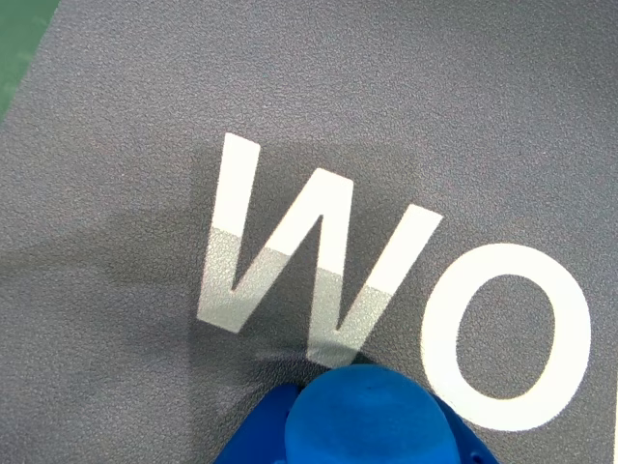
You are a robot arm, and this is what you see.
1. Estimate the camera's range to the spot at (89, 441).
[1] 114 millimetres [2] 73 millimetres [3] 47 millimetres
2
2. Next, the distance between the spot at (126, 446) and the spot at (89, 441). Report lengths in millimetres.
8 millimetres
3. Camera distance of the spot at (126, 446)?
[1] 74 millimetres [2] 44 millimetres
1
